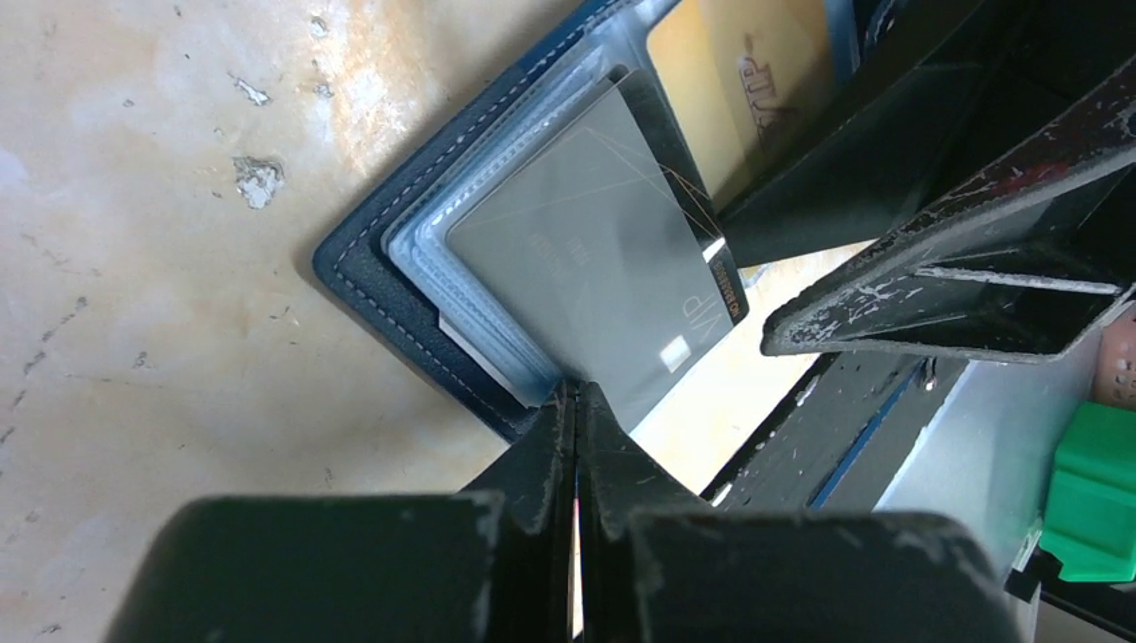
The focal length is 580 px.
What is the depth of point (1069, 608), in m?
3.517
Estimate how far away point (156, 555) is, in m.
0.032
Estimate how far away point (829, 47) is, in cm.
17.2
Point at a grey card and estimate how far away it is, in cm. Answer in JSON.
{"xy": [574, 241], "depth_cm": 13.2}
